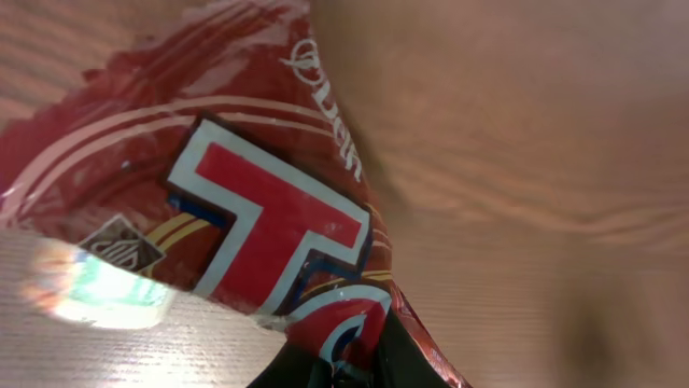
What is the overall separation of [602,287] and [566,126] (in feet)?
0.60

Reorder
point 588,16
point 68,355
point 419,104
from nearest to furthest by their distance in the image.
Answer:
1. point 68,355
2. point 419,104
3. point 588,16

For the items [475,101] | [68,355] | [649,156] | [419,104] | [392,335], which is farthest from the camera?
[649,156]

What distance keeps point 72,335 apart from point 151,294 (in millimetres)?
87

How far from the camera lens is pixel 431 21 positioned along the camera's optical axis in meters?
0.29

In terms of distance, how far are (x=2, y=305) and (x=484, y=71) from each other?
378 mm

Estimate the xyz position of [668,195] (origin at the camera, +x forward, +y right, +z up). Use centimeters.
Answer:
(42.9, 39.8, -0.1)

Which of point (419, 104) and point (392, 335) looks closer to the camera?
point (392, 335)

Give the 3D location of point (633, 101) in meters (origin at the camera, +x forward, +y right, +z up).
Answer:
(0.399, 0.330, 0.107)

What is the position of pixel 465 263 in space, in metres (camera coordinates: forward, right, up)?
(0.311, 0.105, -0.061)

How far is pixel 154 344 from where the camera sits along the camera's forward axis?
21.7 cm

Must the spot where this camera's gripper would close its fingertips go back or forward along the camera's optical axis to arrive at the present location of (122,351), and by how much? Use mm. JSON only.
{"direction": "forward", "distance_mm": 115}

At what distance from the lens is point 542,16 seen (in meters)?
0.34

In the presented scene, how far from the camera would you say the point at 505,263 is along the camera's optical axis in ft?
1.08

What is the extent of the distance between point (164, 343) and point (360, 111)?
8.16 inches

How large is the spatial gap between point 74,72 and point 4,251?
0.11m

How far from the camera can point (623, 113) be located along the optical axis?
1.291ft

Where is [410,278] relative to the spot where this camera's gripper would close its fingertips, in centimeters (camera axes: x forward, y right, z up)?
(19.4, 5.3, -3.6)

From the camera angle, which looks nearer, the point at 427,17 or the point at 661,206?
the point at 427,17

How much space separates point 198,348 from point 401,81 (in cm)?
24.4

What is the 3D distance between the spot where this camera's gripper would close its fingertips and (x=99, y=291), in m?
0.12

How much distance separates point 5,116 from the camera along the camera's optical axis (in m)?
0.19

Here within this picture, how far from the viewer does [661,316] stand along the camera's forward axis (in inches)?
16.87

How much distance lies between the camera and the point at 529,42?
33.5cm

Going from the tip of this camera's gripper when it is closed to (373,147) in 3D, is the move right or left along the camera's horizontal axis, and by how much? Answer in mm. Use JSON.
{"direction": "right", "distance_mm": 21}

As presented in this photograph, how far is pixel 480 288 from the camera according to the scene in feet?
1.04

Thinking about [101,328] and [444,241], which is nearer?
[101,328]
